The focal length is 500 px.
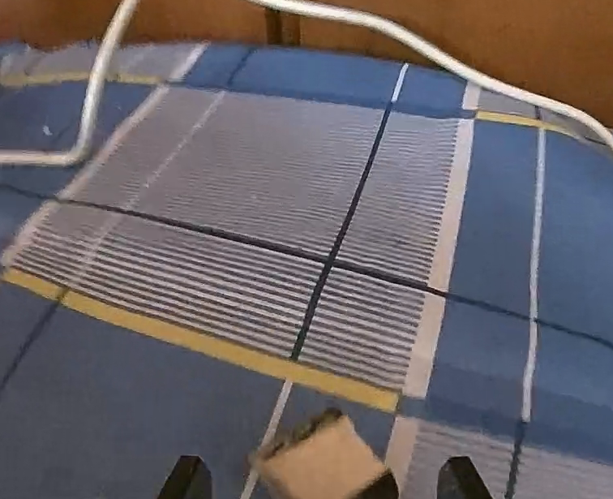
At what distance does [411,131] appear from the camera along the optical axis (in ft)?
0.79

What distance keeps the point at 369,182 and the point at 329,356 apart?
9.0cm

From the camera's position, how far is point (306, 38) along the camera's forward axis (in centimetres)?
31.7

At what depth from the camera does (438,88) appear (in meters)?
0.26

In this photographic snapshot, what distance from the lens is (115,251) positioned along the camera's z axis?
0.19 meters

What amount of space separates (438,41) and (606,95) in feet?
0.38

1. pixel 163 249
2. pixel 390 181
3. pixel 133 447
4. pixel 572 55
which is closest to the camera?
pixel 133 447

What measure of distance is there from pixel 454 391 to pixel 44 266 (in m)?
0.17

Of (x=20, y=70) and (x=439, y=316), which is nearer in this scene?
(x=439, y=316)

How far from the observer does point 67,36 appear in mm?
372

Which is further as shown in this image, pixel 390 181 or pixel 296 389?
pixel 390 181

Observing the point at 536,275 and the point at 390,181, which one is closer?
the point at 536,275

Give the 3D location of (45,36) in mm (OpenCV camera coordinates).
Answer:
(-233, -201, 379)

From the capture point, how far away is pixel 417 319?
17.2 cm

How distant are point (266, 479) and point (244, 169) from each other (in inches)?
5.79

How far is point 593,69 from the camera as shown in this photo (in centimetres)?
26.3

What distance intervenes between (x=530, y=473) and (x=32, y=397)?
169 millimetres

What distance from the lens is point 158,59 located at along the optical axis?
12.14 inches

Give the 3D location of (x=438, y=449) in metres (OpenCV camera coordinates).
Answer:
(0.040, 0.060, 0.139)

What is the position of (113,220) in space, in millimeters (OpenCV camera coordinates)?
(-83, -15, 206)

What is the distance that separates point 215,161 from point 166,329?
94 millimetres

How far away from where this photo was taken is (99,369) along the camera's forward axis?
158 mm

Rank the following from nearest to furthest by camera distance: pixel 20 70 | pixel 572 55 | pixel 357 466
pixel 357 466 → pixel 572 55 → pixel 20 70
